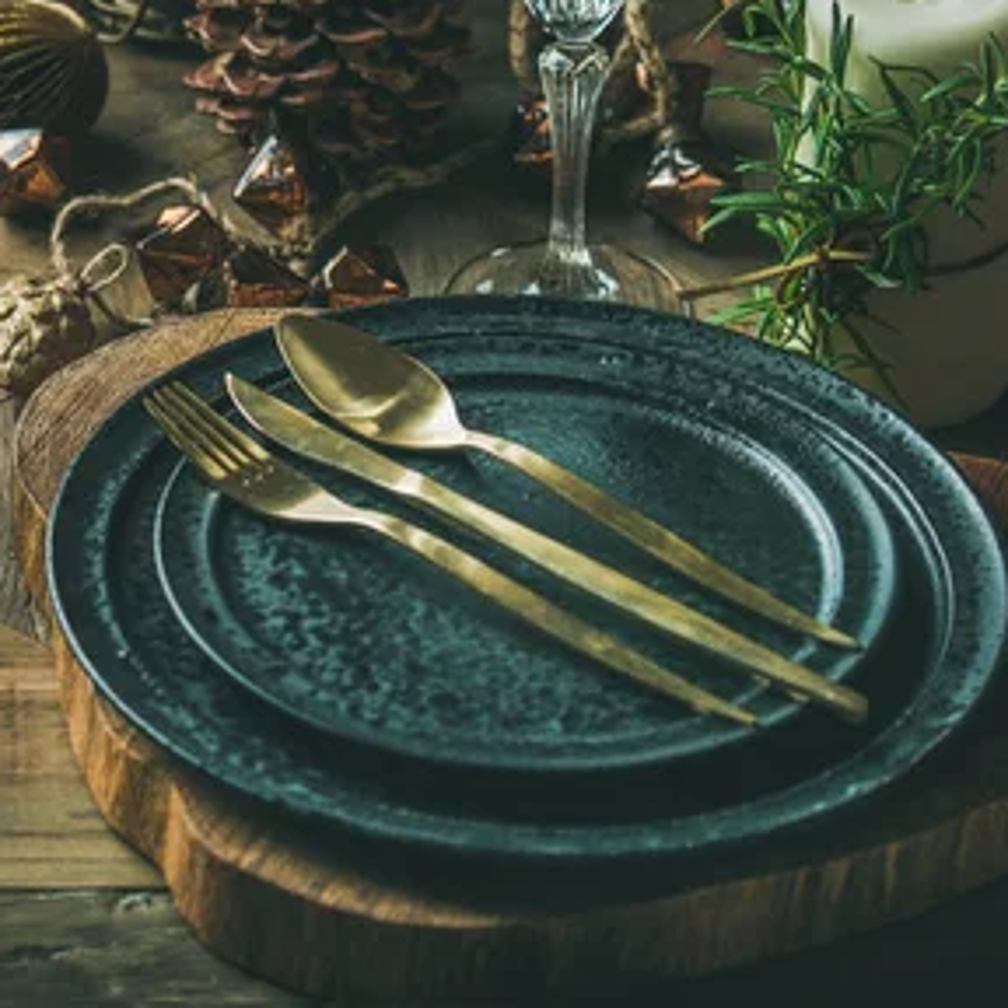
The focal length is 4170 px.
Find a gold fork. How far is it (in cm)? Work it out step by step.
Pixel: (460, 565)
Edges: (145, 404), (754, 719)
Size in the image = √((754 − 145)² + (719 − 404)²) = 686 px
Actual size ≈ 19.5 cm
Depth = focal length × actual size ÷ size in the image = 4170 × 19.5 ÷ 686 = 118.5 cm
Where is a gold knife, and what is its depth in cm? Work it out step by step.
Pixel: (540, 551)
Edges: (225, 383), (862, 712)
Size in the image = √((862 − 225)² + (712 − 383)²) = 717 px
Actual size ≈ 19.7 cm
Depth = focal length × actual size ÷ size in the image = 4170 × 19.7 ÷ 717 = 114.6 cm
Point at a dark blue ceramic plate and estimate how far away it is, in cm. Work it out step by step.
Pixel: (551, 806)
Edges: (61, 624), (1006, 617)
Size in the image = √((1006 − 61)² + (624 − 617)²) = 945 px
Actual size ≈ 25.3 cm
Depth = focal length × actual size ÷ size in the image = 4170 × 25.3 ÷ 945 = 111.6 cm
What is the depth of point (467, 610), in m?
1.14
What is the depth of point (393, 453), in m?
1.19
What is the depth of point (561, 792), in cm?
108.2
